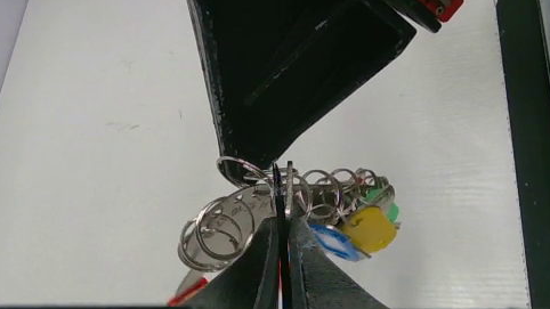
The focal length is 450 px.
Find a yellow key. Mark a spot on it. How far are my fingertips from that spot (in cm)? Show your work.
Where the fingertips would meet: pixel (284, 228), depth ≈ 14.9 cm
Yellow key: pixel (370, 229), depth ≈ 21.4 cm
Ahead = object depth − fingertip depth = 21.4 − 14.9 = 6.5 cm
Right of the fingertips ≈ 4.0 cm
Down from the fingertips ≈ 0.8 cm
Distance = √(ahead² + right² + down²) = √(6.5² + 4.0² + 0.8²) = 7.7 cm
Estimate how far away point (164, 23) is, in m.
0.581
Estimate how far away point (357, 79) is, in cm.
14.6
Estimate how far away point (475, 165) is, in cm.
37.8
